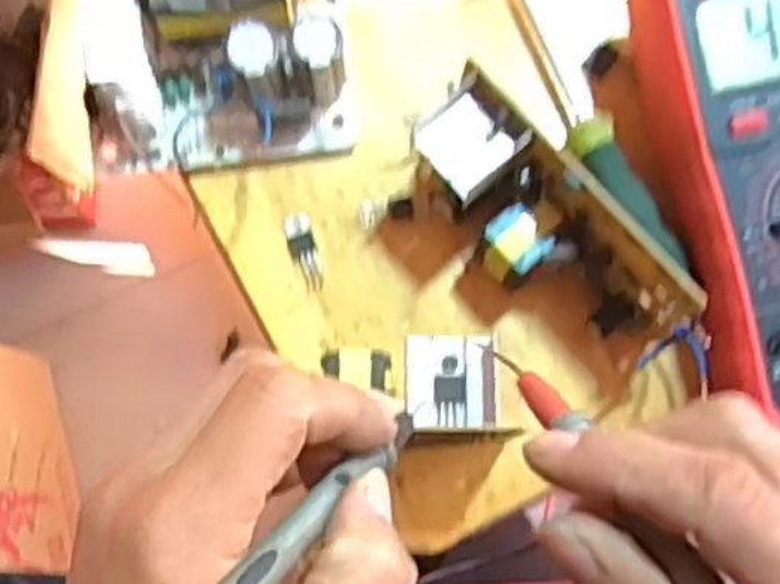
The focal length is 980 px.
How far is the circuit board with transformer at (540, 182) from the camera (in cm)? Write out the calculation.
Edges: (428, 114), (668, 334)
Real size ≈ 12.1 cm
Size in pixels = sqrt((668 - 428)^2 + (334 - 114)^2) = 326 px
Depth = focal length * real size / size in pixels = 980 * 12.1 / 326 = 36.4 cm
